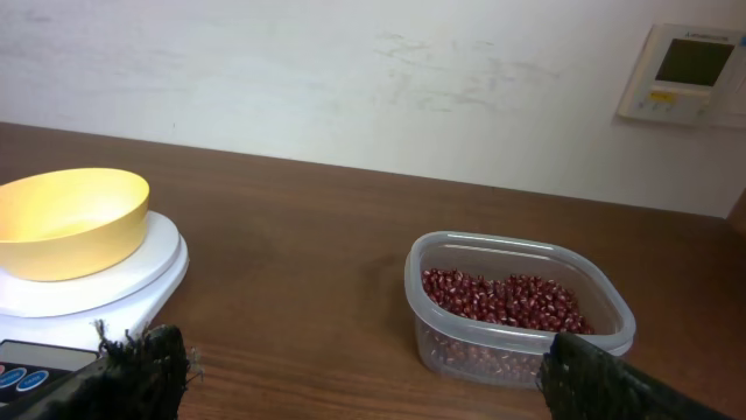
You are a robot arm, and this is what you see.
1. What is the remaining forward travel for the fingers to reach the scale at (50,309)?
140 mm.
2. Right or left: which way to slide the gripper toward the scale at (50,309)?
Left.
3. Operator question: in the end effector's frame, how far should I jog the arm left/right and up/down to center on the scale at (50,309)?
229 mm left and 105 mm down.
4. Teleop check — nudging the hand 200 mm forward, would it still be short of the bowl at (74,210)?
Yes.
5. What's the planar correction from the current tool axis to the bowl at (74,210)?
274 mm left and 73 mm down.
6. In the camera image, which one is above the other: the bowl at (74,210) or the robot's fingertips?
The bowl at (74,210).
